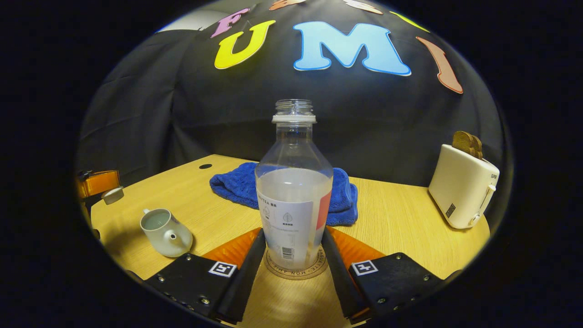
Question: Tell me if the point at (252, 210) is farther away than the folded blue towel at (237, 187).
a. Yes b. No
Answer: b

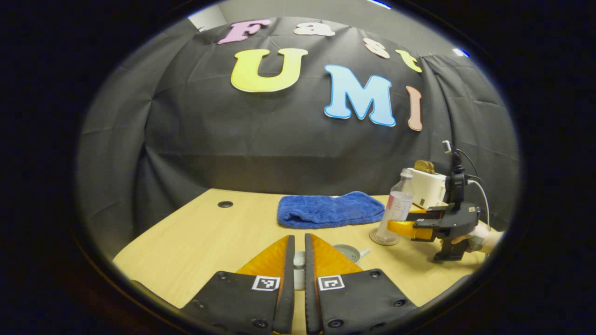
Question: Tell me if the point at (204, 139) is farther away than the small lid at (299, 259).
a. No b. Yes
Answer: b

